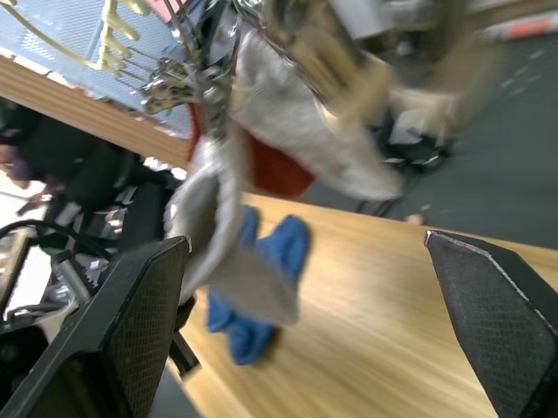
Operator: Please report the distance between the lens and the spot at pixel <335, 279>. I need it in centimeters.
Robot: 35 cm or so.
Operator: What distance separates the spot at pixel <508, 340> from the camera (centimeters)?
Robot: Close to 7 cm.
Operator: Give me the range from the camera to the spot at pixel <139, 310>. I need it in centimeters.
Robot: 7 cm or so.
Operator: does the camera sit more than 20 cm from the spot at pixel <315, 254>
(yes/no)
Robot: Yes
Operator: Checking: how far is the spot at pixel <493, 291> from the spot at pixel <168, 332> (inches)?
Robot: Close to 3 in.
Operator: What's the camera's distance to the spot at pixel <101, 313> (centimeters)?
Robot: I'd estimate 6 cm.
